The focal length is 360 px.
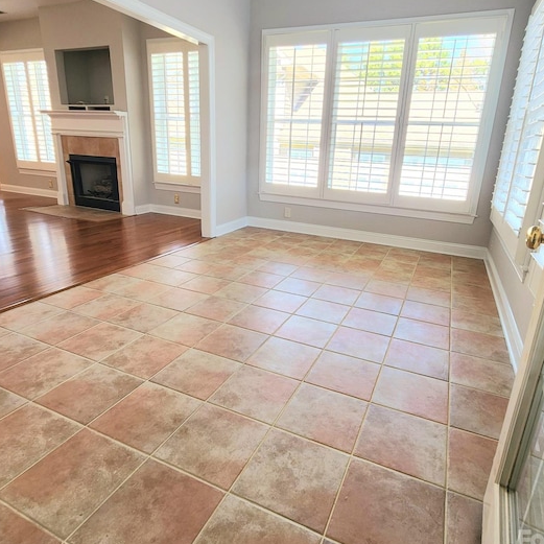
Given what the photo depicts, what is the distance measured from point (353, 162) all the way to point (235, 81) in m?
1.74

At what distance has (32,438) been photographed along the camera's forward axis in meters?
1.49

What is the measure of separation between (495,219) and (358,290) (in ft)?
4.96

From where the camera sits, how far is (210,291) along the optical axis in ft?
9.51

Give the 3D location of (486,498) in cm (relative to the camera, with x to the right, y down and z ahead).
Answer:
(70, 73, 115)

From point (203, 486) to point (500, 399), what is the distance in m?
1.44

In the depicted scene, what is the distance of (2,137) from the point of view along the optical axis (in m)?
6.70

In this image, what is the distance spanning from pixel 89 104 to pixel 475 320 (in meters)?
5.97

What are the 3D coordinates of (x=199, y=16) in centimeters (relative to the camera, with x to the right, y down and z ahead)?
(-72, -258, 351)

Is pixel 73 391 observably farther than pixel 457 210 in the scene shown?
No

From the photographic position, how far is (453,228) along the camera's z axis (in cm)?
391

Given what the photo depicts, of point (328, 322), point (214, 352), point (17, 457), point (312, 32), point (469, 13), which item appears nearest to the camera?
point (17, 457)

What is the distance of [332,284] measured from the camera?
122 inches

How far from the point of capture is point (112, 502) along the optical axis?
1230mm

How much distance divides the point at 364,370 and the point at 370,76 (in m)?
3.36

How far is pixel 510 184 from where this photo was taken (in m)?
2.61

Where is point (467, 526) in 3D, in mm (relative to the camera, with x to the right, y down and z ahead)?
(630, 816, 1144)

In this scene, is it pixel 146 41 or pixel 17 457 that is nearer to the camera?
pixel 17 457

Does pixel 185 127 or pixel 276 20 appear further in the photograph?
pixel 185 127

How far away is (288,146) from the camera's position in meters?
4.47

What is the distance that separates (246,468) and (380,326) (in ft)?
4.57

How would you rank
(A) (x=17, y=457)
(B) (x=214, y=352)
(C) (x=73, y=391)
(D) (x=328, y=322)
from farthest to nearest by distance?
(D) (x=328, y=322), (B) (x=214, y=352), (C) (x=73, y=391), (A) (x=17, y=457)

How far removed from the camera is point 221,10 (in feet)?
12.4
